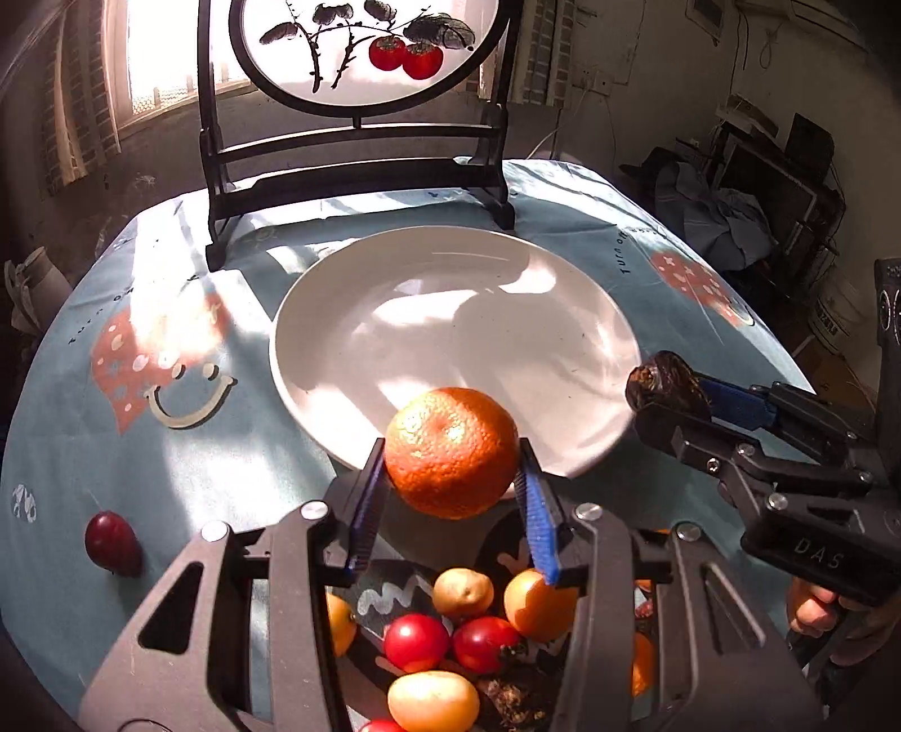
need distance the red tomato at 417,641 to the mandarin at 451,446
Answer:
3.9 inches
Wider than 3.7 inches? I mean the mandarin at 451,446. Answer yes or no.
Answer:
no
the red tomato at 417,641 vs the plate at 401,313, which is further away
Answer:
the plate
